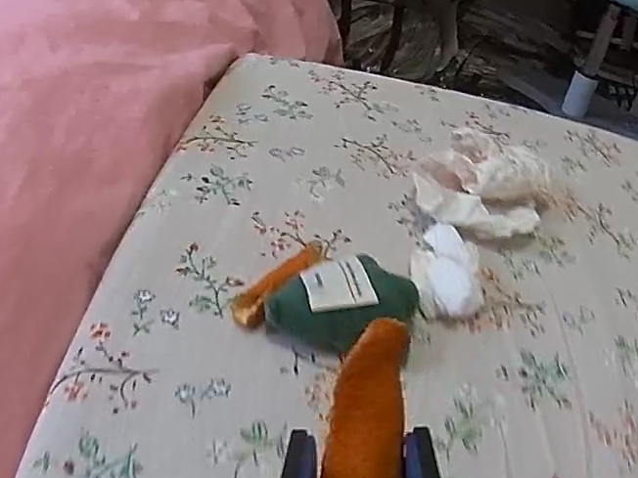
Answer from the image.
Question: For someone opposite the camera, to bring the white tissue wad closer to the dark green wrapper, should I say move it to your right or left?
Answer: right

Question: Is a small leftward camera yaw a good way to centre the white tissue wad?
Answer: no

